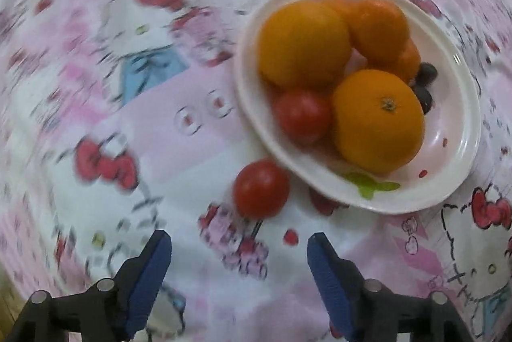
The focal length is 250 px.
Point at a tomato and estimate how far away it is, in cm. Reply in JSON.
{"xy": [262, 187], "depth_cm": 12.8}
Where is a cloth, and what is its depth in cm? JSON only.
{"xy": [101, 128], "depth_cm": 14.6}
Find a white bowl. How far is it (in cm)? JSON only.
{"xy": [441, 165], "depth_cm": 13.3}
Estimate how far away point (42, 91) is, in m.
0.144
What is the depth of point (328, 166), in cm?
14.2
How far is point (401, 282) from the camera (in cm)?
13.2
